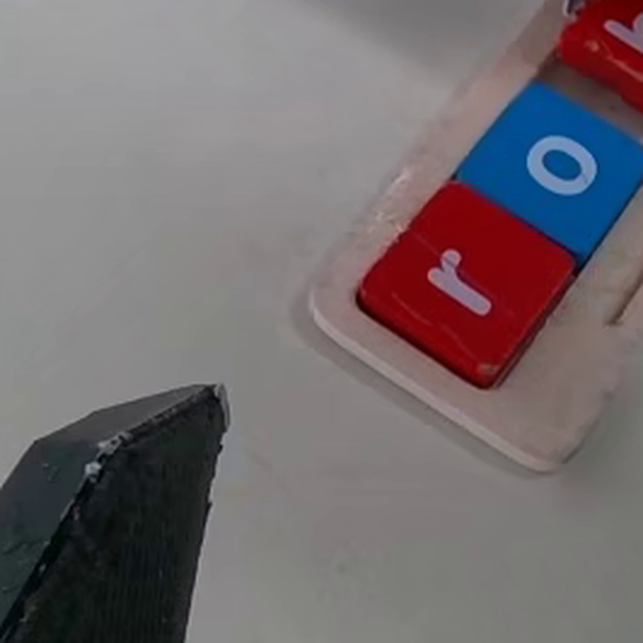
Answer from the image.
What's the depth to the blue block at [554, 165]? About 0.193 metres from the camera.
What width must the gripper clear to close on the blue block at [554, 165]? That'd be about 0.032 metres.
